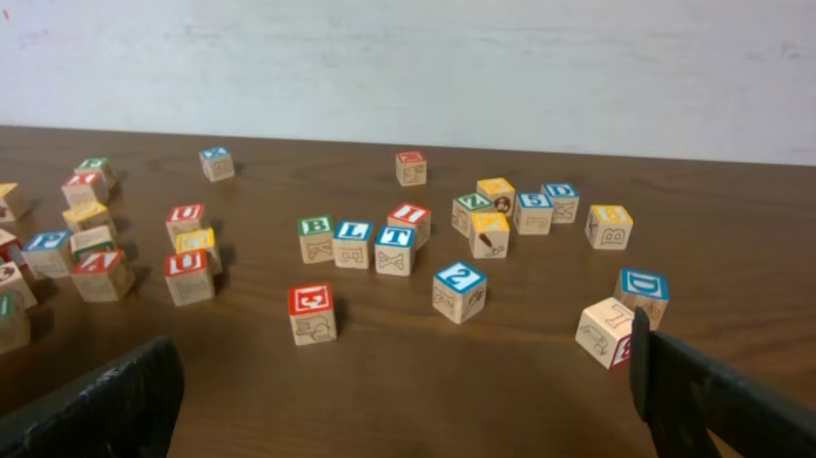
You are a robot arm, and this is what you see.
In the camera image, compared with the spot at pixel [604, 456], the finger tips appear higher.
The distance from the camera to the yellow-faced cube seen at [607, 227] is 403 millimeters.
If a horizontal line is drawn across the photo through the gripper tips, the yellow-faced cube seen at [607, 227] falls above it.
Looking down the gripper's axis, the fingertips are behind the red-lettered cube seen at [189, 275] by 218 millimeters.
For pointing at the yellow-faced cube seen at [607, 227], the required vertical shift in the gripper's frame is down.
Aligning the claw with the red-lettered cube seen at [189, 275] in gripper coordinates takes 166 millimeters left and 111 millimeters down.
